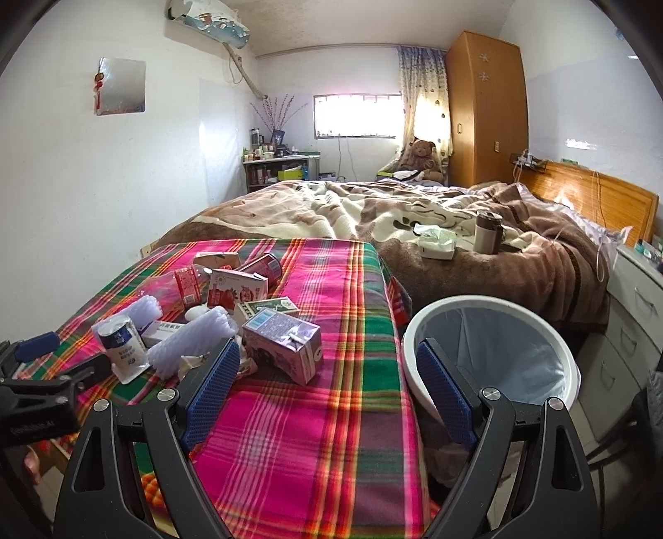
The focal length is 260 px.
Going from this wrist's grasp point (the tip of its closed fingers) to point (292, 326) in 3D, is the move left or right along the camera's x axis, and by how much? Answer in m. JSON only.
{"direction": "left", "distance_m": 0.031}

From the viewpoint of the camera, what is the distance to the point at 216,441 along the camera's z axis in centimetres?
16.6

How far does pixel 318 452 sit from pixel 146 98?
6.164 ft

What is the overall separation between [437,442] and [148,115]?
1909 mm

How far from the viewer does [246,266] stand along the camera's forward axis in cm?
35.9

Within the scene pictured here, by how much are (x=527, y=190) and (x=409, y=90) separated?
1600mm

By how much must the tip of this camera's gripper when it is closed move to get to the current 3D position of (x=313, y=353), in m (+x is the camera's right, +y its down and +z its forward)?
(-0.012, 0.034, 0.095)

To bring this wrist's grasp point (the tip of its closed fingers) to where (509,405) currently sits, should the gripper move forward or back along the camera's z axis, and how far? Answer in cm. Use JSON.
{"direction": "back", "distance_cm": 7.0}

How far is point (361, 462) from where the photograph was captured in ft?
0.507

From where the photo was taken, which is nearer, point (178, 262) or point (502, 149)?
point (178, 262)

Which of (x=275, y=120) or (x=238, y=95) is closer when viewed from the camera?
(x=238, y=95)

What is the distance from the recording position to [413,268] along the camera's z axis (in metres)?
0.623

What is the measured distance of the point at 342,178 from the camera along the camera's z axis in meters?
2.673

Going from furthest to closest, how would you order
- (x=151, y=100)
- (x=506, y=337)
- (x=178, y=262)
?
(x=151, y=100)
(x=178, y=262)
(x=506, y=337)

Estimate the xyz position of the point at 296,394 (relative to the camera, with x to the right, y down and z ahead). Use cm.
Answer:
(-2.7, 11.0, 21.9)

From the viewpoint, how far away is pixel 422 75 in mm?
1914

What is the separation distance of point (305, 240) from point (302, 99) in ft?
8.494

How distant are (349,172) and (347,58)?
54.23 inches

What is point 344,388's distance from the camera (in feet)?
0.741

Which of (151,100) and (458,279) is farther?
(151,100)

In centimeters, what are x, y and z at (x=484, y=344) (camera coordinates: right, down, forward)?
(25.2, 10.9, 33.8)

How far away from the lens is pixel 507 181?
1610mm

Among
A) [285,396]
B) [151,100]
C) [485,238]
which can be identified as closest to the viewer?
[285,396]

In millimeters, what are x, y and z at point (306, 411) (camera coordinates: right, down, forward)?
(-17, 118, 201)

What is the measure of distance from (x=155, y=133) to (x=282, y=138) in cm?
164.4

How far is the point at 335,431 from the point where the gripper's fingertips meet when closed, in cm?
10.5

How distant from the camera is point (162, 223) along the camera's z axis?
4.690 ft
